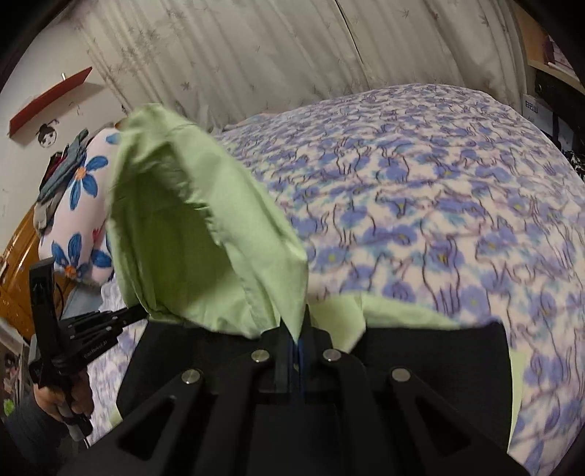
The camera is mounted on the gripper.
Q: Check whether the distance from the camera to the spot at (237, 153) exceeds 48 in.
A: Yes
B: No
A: B
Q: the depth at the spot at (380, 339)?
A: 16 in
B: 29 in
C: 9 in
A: C
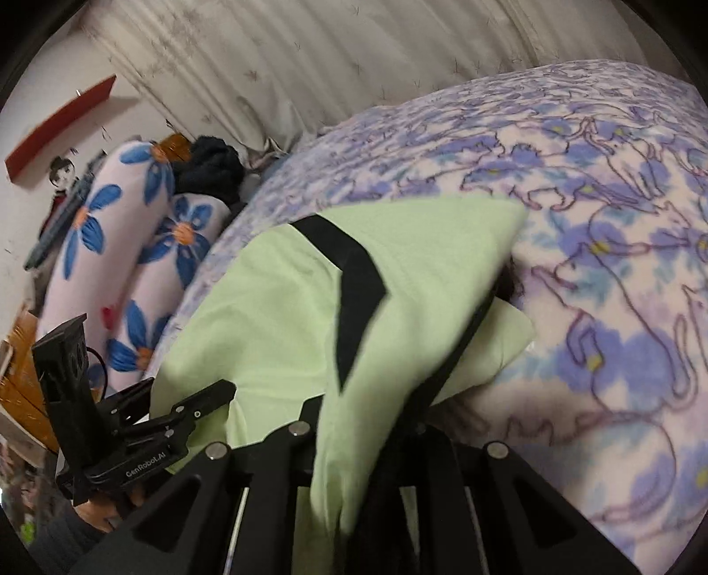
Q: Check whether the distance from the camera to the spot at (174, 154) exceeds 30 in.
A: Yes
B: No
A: A
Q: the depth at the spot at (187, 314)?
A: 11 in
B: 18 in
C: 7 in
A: B
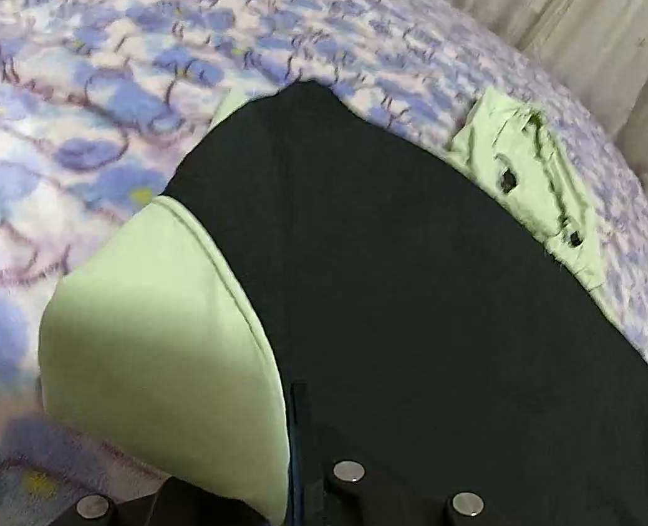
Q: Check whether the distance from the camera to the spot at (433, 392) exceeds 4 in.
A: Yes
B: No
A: A
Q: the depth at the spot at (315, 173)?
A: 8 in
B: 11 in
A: A
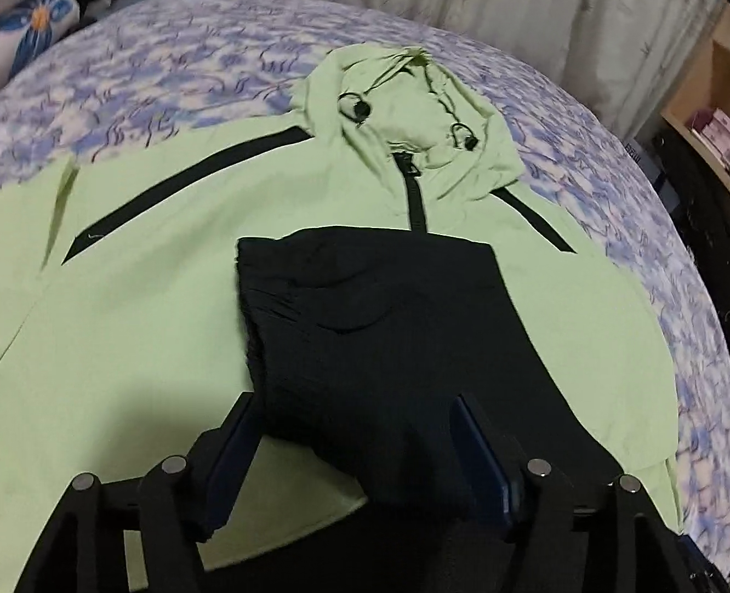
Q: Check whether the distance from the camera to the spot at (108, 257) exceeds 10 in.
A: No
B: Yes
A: A
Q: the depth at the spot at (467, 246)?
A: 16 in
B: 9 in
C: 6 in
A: B
